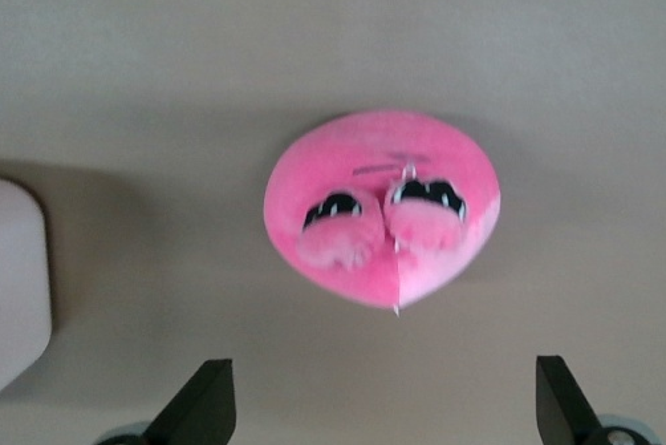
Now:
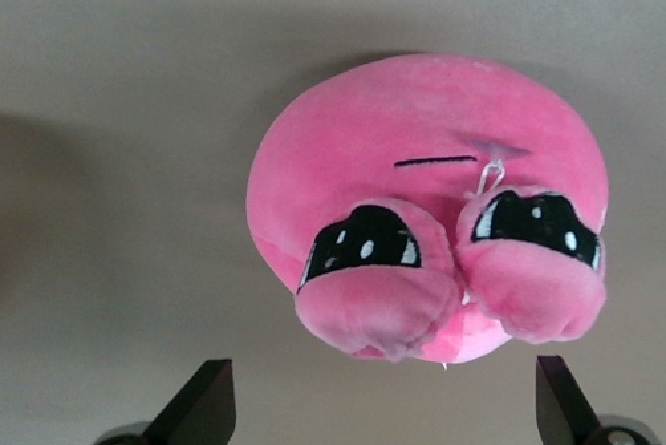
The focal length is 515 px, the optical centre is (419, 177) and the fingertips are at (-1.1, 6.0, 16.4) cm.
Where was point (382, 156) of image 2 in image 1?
[345, 168]
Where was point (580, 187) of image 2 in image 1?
[469, 183]
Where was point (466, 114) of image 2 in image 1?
[396, 143]
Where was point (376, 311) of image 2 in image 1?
[337, 237]
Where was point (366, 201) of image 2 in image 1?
[335, 188]
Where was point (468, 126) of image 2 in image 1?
[397, 149]
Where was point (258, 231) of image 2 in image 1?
[273, 222]
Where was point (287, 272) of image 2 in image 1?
[291, 247]
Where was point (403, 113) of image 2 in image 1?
[358, 144]
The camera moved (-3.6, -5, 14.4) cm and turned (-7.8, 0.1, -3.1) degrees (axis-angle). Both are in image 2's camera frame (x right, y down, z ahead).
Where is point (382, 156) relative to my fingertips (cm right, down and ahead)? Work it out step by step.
Same point in image 1: (345, 168)
Lens distortion: small
Corrected for the turn = (345, 168) rotated by (7.8, -0.1, 3.1) degrees = (346, 93)
Disparity in y = 93 − 156 = -63 px
Pixels from centre = 93 − 177 = -84 px
Depth = (focal length × move down − pixels from centre × move ahead) / disparity = (515 × (-5) − (-84) × 14.4) / (-63) = (-2575 − (-1209.6)) / (-63) = -1365.4 / (-63) = 21.7 cm
Right of the camera = (x − centre x) × depth / focal length = (382 − 419) × 21.7 / 515 = -1.6 cm
Down from the camera = (y − centre y) × depth / focal length = (156 − 177) × 21.7 / 515 = -0.9 cm
Offset = (right, down, depth) − fingertips = (-1.6, -0.9, 21.7) − (-1.1, 6.0, 16.4) = (-0.5, -6.9, 5.3) cm
Between the fingers? no
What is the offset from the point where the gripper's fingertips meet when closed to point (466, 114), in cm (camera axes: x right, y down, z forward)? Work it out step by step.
Same point in image 1: (396, 143)
Lens distortion: small
Corrected for the turn = (396, 143) rotated by (7.8, -0.1, 3.1) degrees = (398, 70)
Disparity in x = 398 − 466 = -68 px
Pixels from centre = 398 − 419 = -21 px
Depth = (focal length × move right − pixels from centre × move ahead) / disparity = (515 × (-3.6) − (-21) × 14.4) / (-68) = (-1854 − (-302.4)) / (-68) = -1551.6 / (-68) = 22.8 cm
Right of the camera = (x − centre x) × depth / focal length = (466 − 419) × 22.8 / 515 = 2.1 cm
Down from the camera = (y − centre y) × depth / focal length = (114 − 177) × 22.8 / 515 = -2.8 cm
Offset = (right, down, depth) − fingertips = (2.1, -2.8, 22.8) − (-1.1, 6.0, 16.4) = (3.2, -8.8, 6.4) cm
Between the fingers? no
